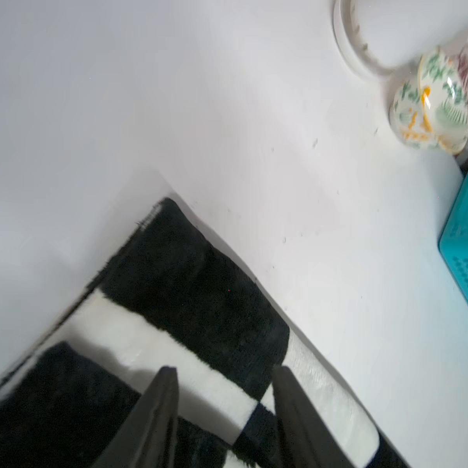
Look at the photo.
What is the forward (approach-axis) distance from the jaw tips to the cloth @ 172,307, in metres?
Counting only the direction the gripper points, the cloth @ 172,307 is ahead of the jaw tips by 0.066 m.
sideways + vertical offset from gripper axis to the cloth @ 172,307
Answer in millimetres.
In the gripper frame, pointing the fingers straight at the cloth @ 172,307 calls for a shift of 37 mm to the left and 29 mm down.
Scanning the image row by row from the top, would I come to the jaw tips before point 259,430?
Yes.
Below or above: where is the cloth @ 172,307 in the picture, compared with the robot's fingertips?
The cloth @ 172,307 appears above the robot's fingertips in the picture.
